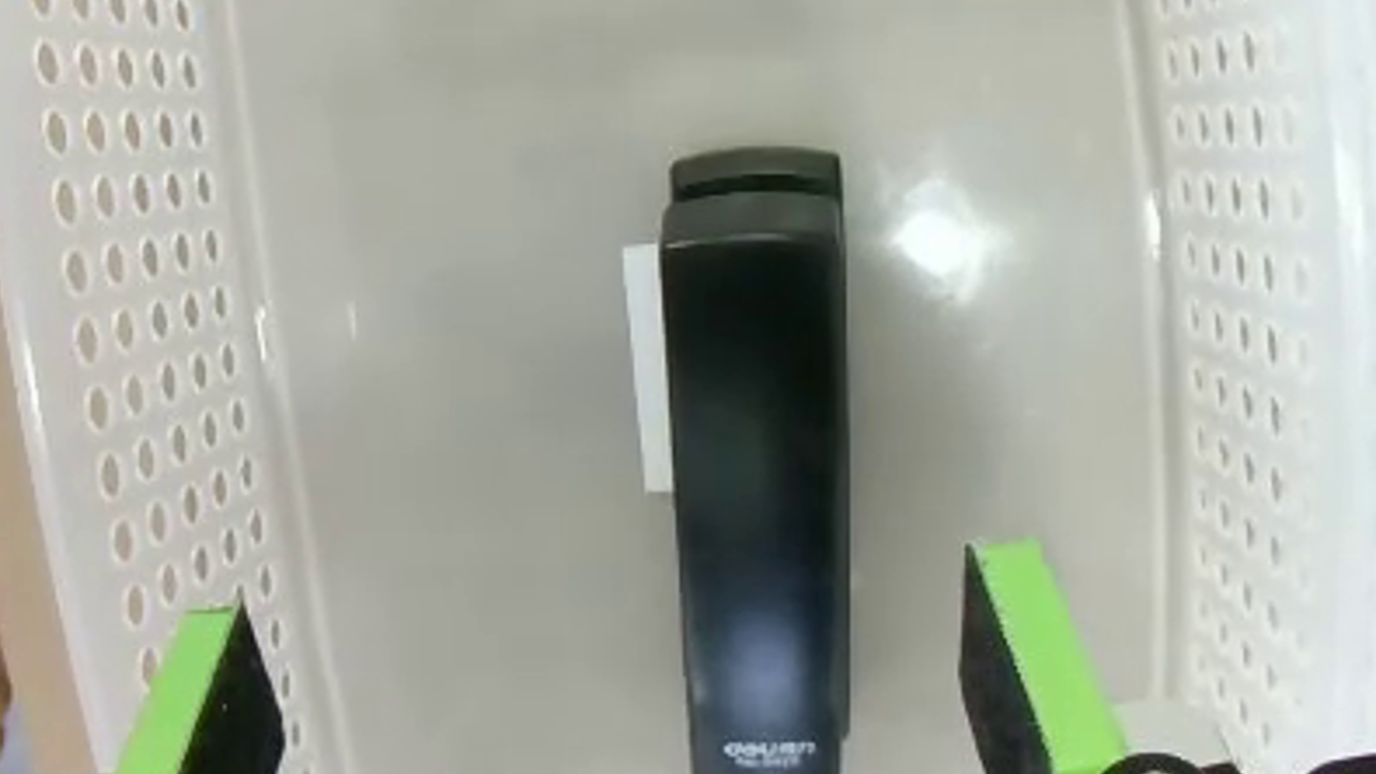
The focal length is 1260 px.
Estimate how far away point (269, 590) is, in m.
0.257
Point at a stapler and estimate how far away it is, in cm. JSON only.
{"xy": [754, 479], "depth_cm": 19.7}
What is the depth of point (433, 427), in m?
0.260
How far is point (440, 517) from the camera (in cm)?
26.2
